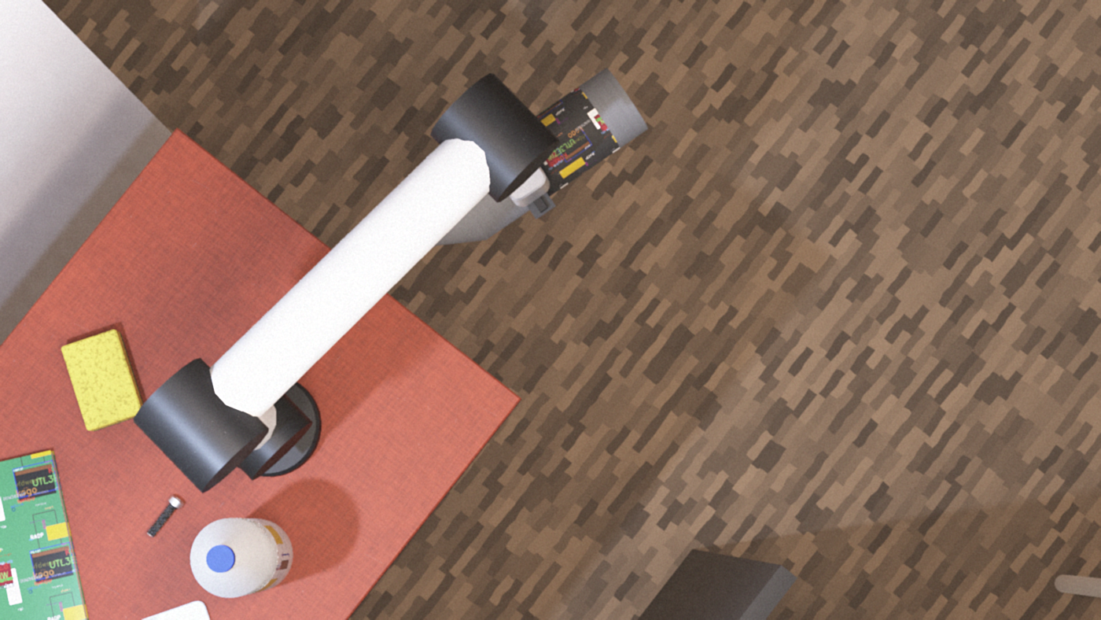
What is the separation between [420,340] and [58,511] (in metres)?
0.482

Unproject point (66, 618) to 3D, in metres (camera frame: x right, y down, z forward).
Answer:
(-0.581, 0.370, 2.801)

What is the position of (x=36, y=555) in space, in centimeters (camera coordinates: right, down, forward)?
(-61.8, 29.6, 280.8)

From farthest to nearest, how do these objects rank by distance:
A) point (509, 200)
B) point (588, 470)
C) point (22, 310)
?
point (588, 470)
point (22, 310)
point (509, 200)

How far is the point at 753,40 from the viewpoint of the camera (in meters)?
3.802

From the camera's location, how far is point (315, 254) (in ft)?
9.382

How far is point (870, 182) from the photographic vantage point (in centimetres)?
378.0

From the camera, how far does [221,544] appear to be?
2543 mm

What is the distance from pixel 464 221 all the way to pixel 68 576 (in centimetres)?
64.4

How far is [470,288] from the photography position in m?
3.766

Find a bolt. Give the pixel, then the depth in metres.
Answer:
(165, 515), 2.818 metres

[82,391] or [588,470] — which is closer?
[82,391]

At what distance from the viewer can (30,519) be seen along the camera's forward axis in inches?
110.72

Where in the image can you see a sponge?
[103, 380]

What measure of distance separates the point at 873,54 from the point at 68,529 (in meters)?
1.625

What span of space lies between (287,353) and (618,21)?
154.7cm

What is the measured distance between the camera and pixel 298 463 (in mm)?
2804

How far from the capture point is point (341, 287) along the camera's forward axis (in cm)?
241.5

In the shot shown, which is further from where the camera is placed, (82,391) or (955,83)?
(955,83)
